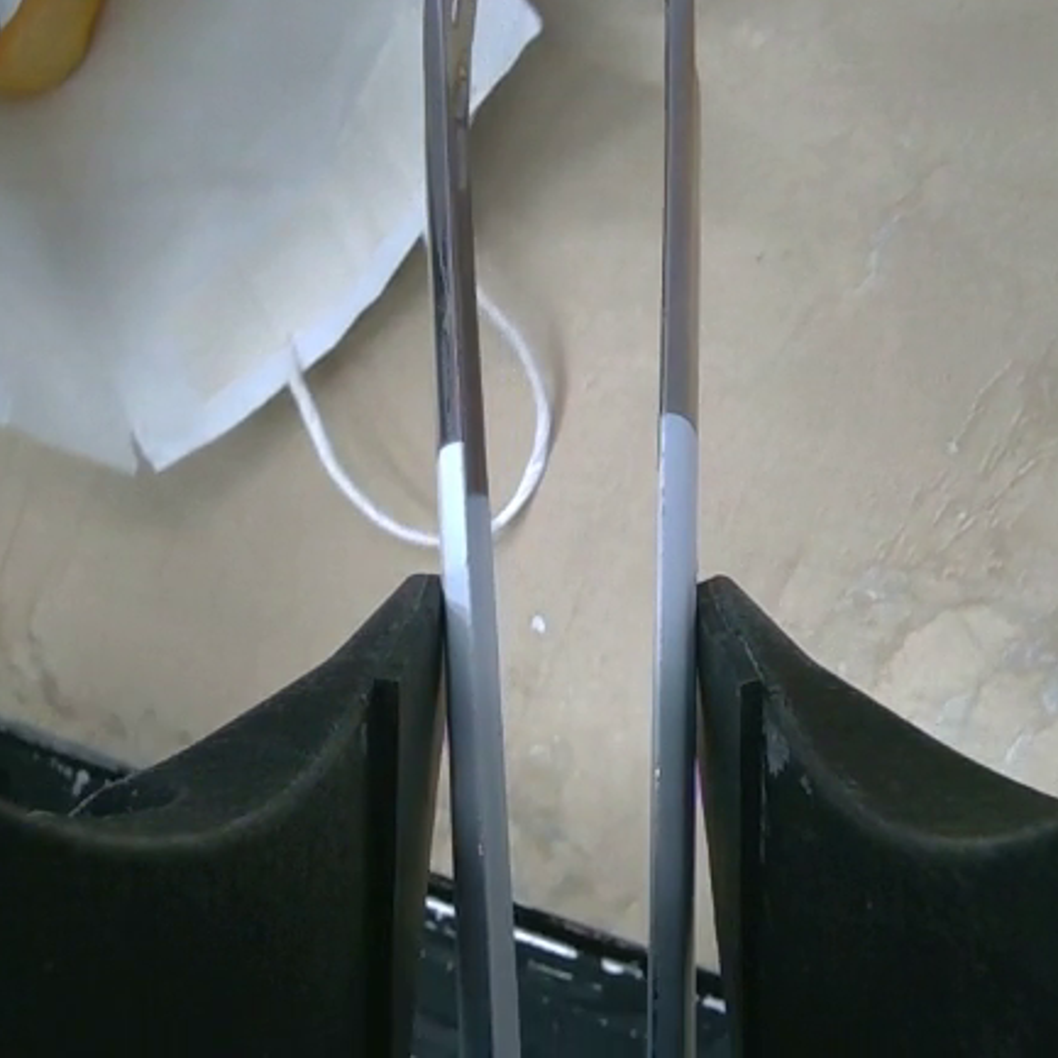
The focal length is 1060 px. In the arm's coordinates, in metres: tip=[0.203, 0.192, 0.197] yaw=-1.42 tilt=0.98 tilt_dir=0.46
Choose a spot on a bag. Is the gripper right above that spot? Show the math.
Bag: at (216, 179)
Going straight down, the gripper lands at: (831, 547)
Error right in the image ≈ -0.224 m
Error up in the image ≈ 0.136 m
Image right, in the arm's axes = (cos(yaw), sin(yaw)) = (cos(-1.42), sin(-1.42)) = (0.150, -0.989)
Image up, in the arm's axes = (-sin(yaw), cos(yaw)) = (0.989, 0.150)
Move = error right × image right + error up × image up = -0.224 × (0.150, -0.989) + 0.136 × (0.989, 0.150) = (0.101, 0.242) m
Target = tip + move = (0.203, 0.192) + (0.101, 0.242) = (0.304, 0.434) m
Length of the move = √(0.101² + 0.242²) = 0.262 m
Lined up (within 0.02 m)? 0.262 ≥ 0.02, so no
